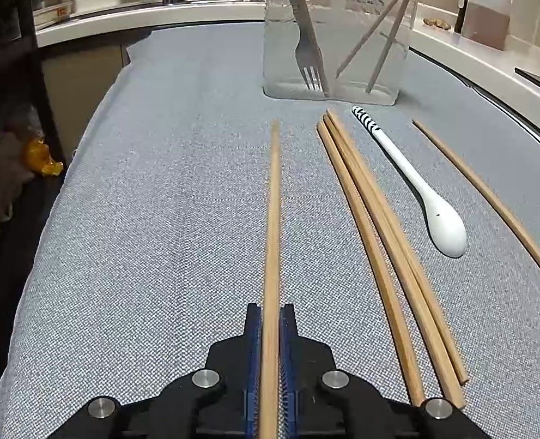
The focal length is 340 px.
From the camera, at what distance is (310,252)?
160 millimetres

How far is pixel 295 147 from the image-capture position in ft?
0.778

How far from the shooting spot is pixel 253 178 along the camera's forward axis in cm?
20.6

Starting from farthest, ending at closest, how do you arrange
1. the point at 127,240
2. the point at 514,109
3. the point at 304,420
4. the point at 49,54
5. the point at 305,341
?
the point at 49,54 > the point at 514,109 > the point at 127,240 > the point at 305,341 > the point at 304,420

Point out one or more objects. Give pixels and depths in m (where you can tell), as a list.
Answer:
- chopstick [272, 229]: 0.171 m
- clear container [342, 33]

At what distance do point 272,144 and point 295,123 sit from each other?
0.142 ft

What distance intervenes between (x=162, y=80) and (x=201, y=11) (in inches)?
16.11

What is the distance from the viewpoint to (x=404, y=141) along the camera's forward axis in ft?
0.851

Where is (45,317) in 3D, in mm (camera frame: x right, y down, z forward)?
(-99, 42, 119)

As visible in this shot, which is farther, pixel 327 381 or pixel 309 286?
pixel 309 286

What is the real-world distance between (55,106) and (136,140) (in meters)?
0.676

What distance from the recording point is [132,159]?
217mm

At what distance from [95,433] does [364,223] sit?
0.505ft

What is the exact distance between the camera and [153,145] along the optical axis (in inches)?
9.13

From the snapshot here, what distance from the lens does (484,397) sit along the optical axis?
10.2 cm

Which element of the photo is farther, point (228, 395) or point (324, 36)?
point (324, 36)

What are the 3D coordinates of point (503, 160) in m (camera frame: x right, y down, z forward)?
(0.220, -0.057, 0.256)

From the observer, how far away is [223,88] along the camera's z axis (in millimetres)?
328
